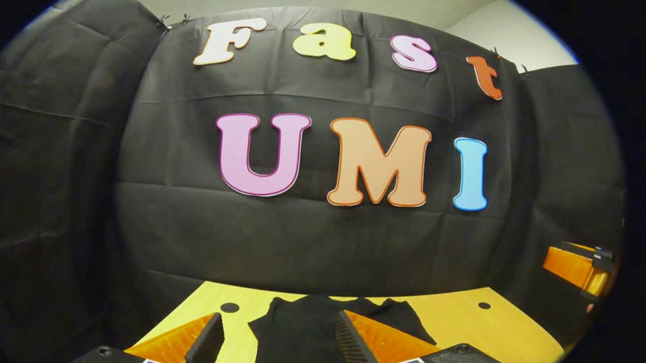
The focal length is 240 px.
[request] Need depth of the black garment seen at x=300, y=333 from the camera. Answer in a sentence.
[reply] The black garment seen at x=300, y=333 sits about 16.2 inches away.
[request] what's the real distance the point at x=440, y=145 to the black garment seen at x=300, y=333
Tell me briefly.
[reply] roughly 30.3 inches
[request] Find the depth of the point at x=247, y=275. Answer in a sentence.
[reply] It's roughly 26.0 inches from the lens.
[request] What's the as-the-crow-flies distance from the point at x=134, y=87 to the point at x=247, y=275? Tell me briefly.
[reply] approx 38.7 inches
[request] Camera-to-point at x=440, y=145 range? Tell me briefly.
[reply] Close to 28.5 inches.
[request] distance camera the point at x=301, y=32
Tell me briefly.
[reply] Around 28.4 inches.
[request] In this picture, how far from the camera is the point at x=134, y=87? Answer in a sentence.
[reply] I'd estimate 25.4 inches.
